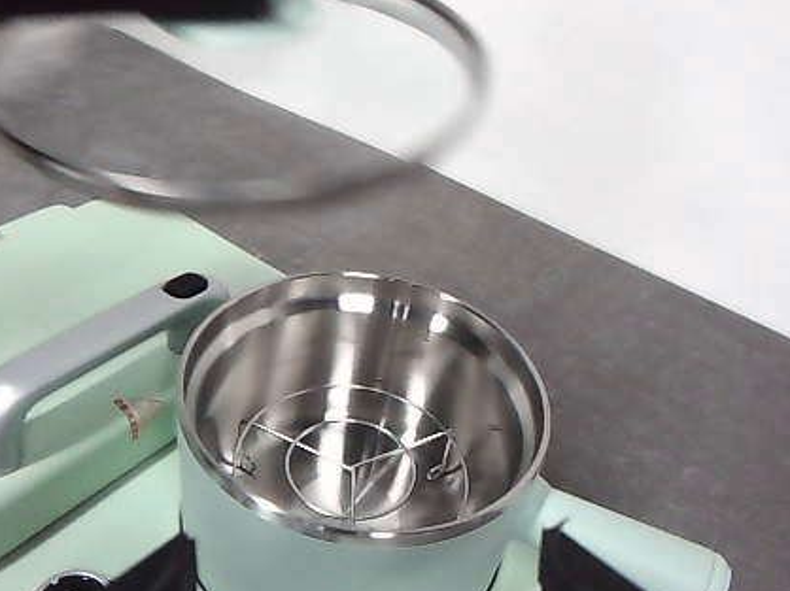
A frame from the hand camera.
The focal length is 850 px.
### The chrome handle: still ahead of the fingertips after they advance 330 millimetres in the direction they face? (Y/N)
N

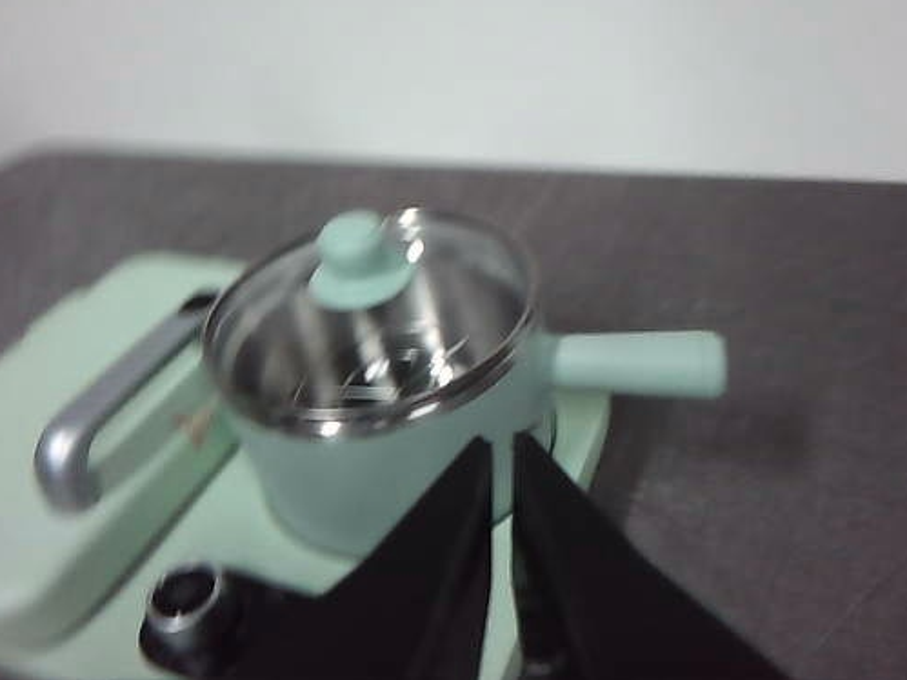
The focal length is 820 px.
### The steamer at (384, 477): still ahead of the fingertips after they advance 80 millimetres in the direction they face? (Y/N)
Y

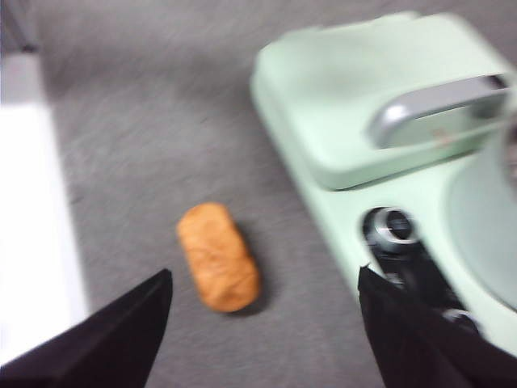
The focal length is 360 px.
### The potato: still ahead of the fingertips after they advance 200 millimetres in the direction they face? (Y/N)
N

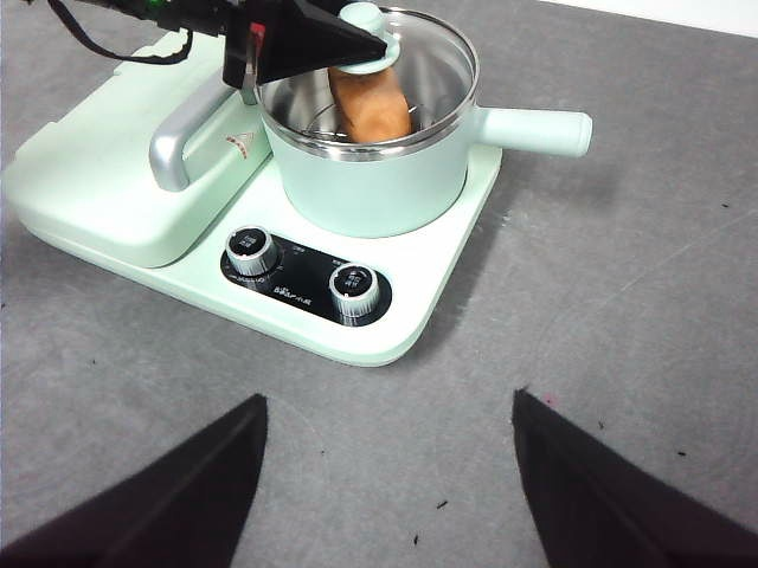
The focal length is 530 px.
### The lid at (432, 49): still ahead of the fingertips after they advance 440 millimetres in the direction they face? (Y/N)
N

